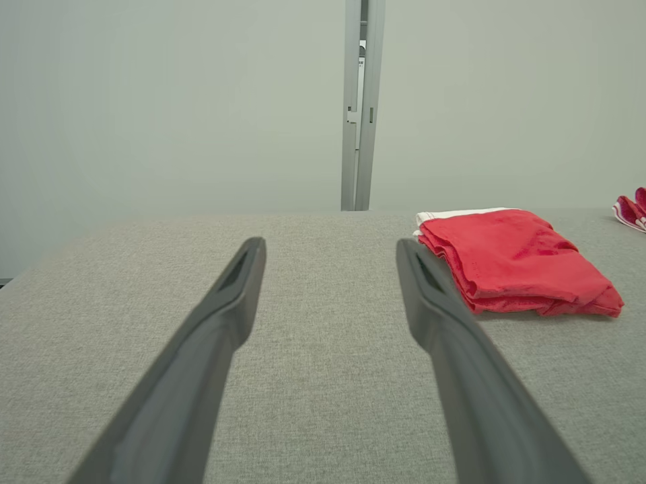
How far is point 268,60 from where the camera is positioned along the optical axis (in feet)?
2.271

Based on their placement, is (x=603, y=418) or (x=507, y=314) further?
(x=507, y=314)

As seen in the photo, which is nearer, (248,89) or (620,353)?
(620,353)

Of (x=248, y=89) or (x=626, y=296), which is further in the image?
(x=248, y=89)

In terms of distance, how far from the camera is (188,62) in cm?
68.1

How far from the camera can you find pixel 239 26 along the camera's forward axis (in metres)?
0.657

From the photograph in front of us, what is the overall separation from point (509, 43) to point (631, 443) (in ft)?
2.608

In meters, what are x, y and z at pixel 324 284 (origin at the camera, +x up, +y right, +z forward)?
(-0.044, 0.002, 0.350)

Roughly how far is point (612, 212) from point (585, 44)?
45.7 centimetres

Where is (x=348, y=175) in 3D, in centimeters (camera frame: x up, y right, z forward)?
(17.1, 6.5, 83.1)

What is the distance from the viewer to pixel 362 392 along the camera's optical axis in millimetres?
245

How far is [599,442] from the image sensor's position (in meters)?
0.217

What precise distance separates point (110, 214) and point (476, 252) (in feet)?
2.841

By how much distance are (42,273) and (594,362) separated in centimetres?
59.0

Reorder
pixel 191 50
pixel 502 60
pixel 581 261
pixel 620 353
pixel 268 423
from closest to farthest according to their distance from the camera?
1. pixel 268 423
2. pixel 620 353
3. pixel 581 261
4. pixel 191 50
5. pixel 502 60

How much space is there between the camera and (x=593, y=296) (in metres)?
0.290

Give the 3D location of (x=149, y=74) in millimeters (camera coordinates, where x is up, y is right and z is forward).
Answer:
(363, -376, 684)

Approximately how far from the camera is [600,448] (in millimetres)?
214

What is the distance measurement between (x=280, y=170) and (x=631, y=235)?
677 mm

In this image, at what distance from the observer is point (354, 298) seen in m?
0.329

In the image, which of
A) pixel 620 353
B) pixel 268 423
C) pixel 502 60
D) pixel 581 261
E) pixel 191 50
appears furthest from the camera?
pixel 502 60

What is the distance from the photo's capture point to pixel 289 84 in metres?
0.719

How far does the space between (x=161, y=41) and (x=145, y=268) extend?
544 millimetres
